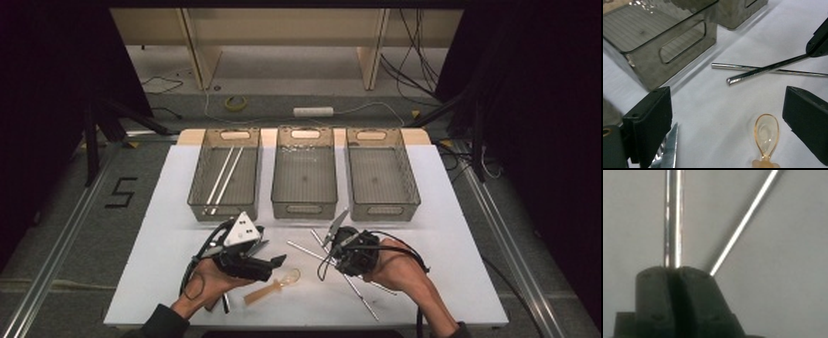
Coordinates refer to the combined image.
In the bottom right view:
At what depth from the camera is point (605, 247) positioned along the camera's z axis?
154 millimetres

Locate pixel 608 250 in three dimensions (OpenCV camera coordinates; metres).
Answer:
(-0.051, -0.002, 0.154)

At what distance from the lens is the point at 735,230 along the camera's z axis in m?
0.170

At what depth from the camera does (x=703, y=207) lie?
16.6 cm

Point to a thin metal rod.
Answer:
(672, 179)

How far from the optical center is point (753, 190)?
17.3 cm

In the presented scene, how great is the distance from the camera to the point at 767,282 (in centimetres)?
17.3

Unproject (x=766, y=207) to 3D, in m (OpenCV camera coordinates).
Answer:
(0.024, -0.023, 0.174)

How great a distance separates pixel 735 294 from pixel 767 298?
0.64 inches

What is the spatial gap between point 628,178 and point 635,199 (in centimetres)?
1.1

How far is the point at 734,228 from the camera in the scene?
6.68 inches

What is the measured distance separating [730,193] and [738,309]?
0.057m

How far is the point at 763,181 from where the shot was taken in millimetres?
174

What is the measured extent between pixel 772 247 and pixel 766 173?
36 mm

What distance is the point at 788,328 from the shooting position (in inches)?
6.90
